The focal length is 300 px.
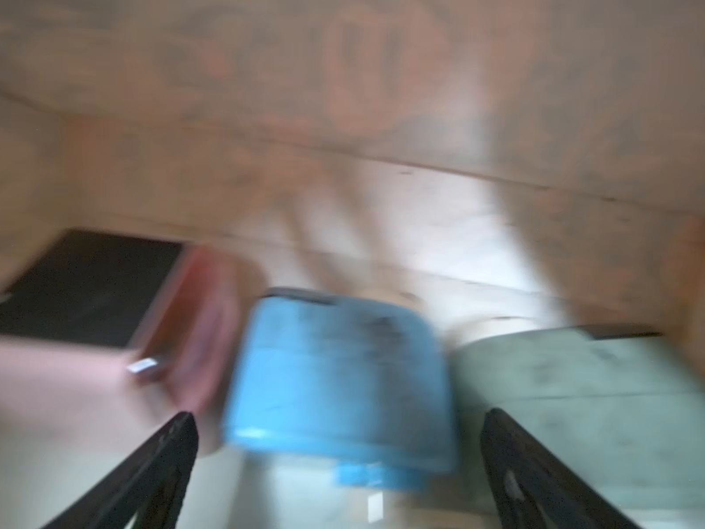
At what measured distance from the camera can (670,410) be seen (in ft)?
0.692

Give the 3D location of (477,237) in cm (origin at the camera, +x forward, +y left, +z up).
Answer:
(30.3, -12.5, 2.5)

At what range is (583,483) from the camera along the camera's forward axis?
2.70 inches

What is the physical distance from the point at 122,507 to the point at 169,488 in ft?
0.065

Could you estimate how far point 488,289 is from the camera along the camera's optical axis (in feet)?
0.921

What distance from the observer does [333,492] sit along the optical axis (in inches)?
9.90

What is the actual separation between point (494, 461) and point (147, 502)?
0.100 metres

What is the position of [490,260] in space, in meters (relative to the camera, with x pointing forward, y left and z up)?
(0.291, -0.132, 0.004)

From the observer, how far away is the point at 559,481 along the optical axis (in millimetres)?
69

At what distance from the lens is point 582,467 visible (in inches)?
8.36

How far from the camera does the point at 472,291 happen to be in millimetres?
284

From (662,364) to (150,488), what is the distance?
31.0 centimetres

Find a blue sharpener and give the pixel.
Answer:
[338, 375]

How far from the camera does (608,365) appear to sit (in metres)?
0.230
